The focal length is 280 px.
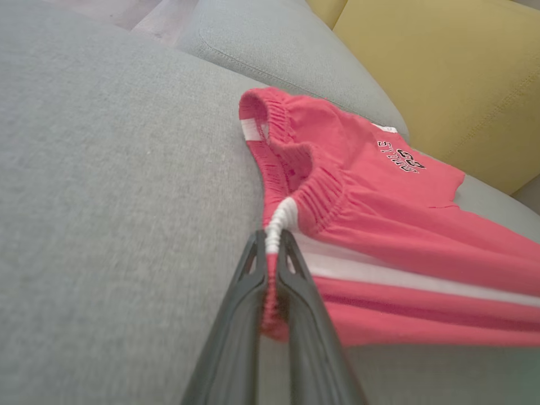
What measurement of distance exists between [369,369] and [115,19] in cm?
157.6

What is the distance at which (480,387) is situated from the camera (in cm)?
15.9

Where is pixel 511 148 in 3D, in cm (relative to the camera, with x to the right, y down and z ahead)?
(54.5, -12.2, 60.6)

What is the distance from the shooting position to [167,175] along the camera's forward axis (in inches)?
6.51

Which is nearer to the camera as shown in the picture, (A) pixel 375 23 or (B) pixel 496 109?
(B) pixel 496 109

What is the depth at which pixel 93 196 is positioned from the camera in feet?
0.45

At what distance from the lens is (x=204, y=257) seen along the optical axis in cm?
13.9

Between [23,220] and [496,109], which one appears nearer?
[23,220]

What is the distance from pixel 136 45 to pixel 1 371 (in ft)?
0.97

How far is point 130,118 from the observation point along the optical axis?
186 mm

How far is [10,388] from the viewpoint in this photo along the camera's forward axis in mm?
82

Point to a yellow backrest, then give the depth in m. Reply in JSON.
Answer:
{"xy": [462, 72], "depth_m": 0.642}

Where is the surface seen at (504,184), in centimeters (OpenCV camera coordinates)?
(59.6, -4.7, 68.1)

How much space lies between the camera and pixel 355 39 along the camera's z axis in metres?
1.16

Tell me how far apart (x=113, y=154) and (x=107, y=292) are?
8.5 cm

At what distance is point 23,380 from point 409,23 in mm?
1131

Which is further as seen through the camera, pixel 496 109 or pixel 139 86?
pixel 496 109

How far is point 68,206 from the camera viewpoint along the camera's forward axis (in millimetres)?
128
